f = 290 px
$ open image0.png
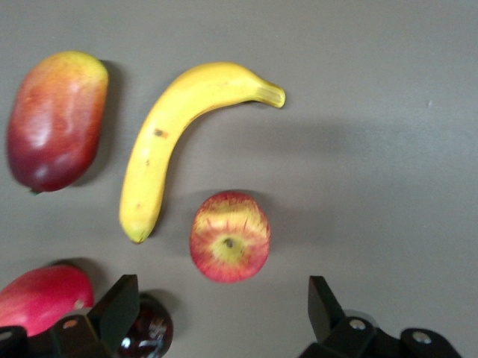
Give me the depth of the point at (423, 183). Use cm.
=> 28.7 cm
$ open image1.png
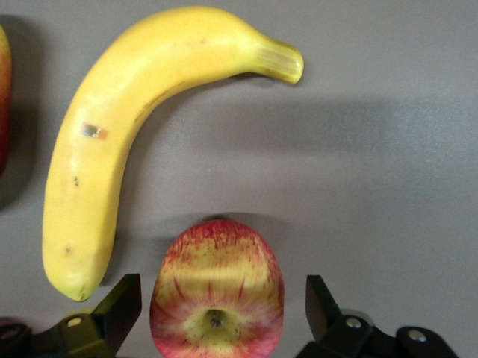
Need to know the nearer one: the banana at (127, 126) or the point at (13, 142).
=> the banana at (127, 126)
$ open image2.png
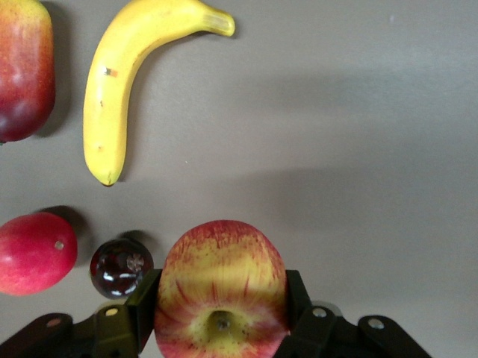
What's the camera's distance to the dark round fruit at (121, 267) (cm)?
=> 27.3 cm
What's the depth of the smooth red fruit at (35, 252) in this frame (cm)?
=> 25.6 cm
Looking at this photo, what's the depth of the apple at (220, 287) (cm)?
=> 12.1 cm
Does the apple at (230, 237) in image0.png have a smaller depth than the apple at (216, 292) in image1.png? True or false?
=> false
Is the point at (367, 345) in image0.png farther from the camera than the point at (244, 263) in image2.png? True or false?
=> false
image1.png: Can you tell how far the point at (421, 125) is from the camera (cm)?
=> 17.7 cm
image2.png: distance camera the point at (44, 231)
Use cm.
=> 26.6 cm
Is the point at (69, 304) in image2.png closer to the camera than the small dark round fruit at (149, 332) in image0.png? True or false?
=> false
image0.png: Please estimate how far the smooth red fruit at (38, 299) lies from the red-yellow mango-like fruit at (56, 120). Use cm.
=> 14.5 cm
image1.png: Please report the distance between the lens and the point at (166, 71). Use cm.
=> 13.9 cm
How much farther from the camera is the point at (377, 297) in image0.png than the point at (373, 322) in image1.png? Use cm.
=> 10.3 cm
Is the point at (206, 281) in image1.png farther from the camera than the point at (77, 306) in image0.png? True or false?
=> false
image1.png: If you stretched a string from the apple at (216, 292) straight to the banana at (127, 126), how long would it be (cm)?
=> 9.1 cm
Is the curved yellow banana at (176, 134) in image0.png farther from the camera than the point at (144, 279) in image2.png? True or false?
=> true
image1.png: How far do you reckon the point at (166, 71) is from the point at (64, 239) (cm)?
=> 10.1 cm
